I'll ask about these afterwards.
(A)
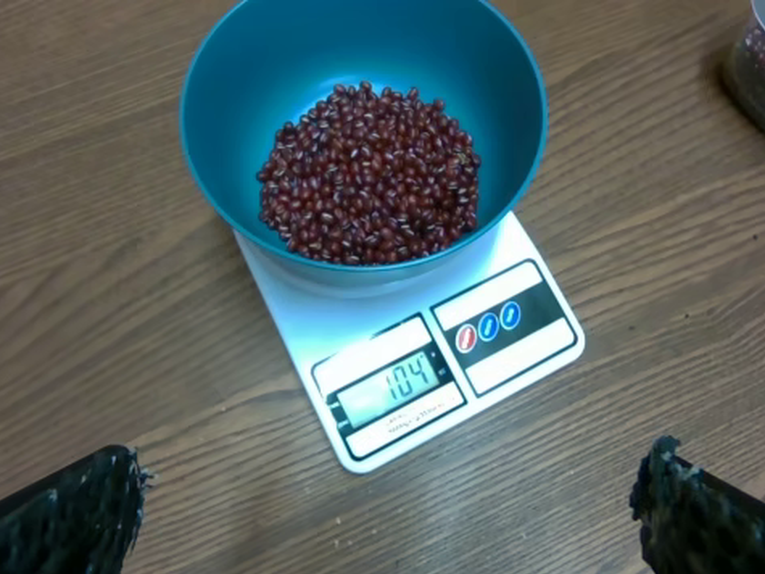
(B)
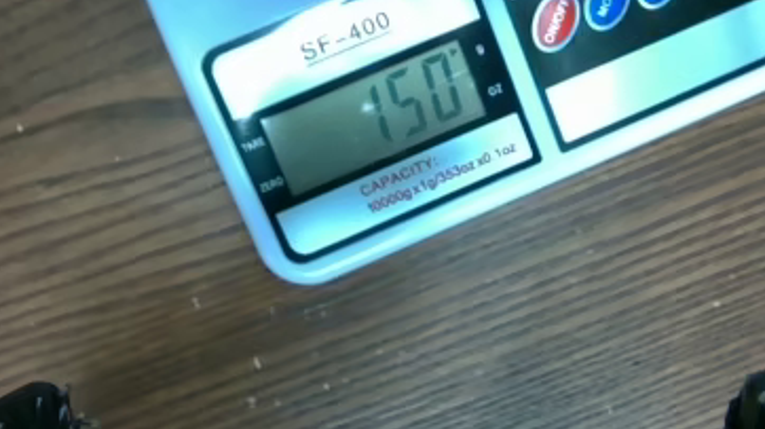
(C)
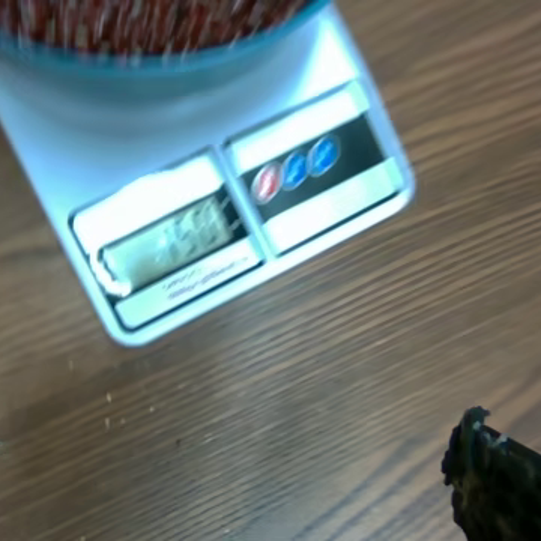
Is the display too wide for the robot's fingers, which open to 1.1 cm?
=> Yes
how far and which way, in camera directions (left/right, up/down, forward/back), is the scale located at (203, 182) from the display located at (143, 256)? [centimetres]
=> Right 2.6 cm, up 3.2 cm, forward 0.3 cm
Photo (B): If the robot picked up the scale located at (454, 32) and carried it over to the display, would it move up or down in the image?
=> Down
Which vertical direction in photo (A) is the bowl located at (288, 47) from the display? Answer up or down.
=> Up
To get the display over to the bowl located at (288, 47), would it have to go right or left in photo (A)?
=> Left
